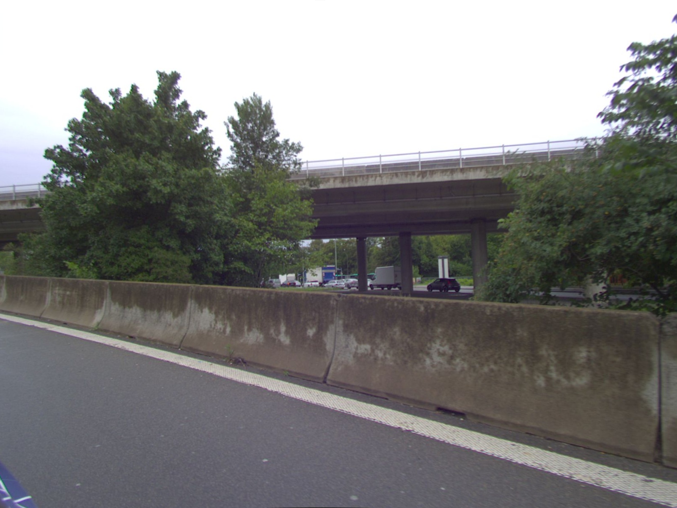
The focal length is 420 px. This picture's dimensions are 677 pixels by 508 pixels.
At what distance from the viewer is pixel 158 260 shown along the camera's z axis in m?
11.1

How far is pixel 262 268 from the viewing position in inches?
632

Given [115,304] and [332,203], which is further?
[332,203]

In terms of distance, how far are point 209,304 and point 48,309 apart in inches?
249

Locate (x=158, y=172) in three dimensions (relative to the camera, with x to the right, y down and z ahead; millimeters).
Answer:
(-4752, -2083, 10960)

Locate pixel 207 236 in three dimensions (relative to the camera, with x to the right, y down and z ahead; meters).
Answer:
(-4.16, -0.53, 13.26)

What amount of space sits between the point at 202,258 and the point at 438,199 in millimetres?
18422

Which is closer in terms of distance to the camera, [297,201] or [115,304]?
[115,304]

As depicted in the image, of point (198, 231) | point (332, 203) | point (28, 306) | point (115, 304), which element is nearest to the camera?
point (115, 304)

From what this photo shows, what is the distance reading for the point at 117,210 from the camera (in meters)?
12.2

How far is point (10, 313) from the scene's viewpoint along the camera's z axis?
11155 millimetres

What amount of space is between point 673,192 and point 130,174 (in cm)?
1125

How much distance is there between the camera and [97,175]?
41.4 feet

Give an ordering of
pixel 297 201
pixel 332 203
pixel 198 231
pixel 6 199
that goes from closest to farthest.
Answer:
pixel 198 231 < pixel 297 201 < pixel 332 203 < pixel 6 199

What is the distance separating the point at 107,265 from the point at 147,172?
9.78ft

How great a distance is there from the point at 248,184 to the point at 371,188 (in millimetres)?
9839

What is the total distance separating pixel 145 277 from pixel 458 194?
20.8m

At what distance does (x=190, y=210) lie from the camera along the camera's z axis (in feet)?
39.7

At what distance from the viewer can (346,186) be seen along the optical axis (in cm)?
2571

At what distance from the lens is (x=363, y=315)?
25.5 m

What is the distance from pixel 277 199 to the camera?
16387 mm

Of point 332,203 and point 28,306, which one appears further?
point 332,203

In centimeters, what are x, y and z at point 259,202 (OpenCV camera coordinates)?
(-318, -201, 1689)
